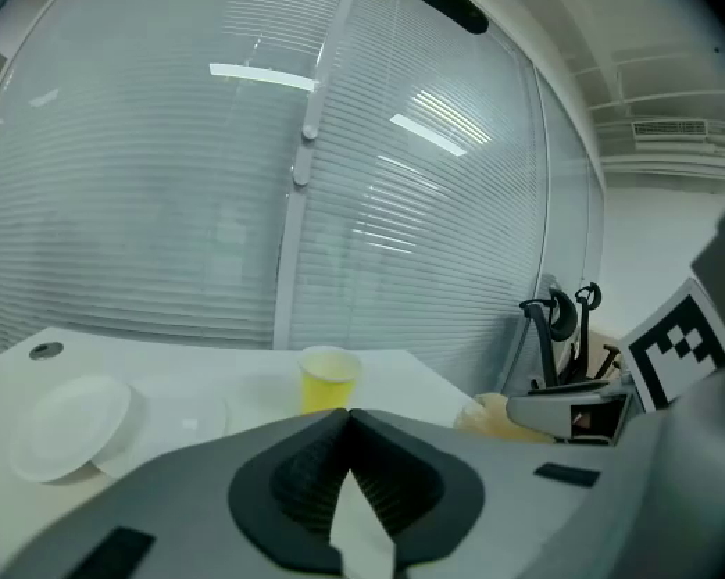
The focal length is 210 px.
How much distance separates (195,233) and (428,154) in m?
0.56

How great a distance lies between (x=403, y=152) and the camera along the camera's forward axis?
45.6 cm

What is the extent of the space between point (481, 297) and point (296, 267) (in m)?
0.61

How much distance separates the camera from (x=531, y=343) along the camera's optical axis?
2.923ft

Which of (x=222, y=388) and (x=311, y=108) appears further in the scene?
(x=311, y=108)

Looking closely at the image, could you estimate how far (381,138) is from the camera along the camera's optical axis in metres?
0.43

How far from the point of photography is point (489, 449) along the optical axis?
2.20 inches

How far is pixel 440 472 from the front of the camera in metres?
0.05

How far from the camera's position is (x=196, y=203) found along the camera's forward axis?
30.3 cm

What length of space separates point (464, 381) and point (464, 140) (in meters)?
0.84

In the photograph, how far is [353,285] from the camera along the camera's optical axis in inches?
18.56

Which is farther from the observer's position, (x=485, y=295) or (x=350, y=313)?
(x=485, y=295)

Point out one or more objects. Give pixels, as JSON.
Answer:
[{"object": "plate", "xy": [368, 540]}]

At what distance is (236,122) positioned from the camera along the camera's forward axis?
30.1cm

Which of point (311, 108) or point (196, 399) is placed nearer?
point (196, 399)

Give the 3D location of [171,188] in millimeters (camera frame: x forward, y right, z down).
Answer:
(275, -343, -192)

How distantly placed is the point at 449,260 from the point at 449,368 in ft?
1.26

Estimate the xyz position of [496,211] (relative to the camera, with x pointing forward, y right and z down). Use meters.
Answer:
(0.636, 0.458, -0.268)
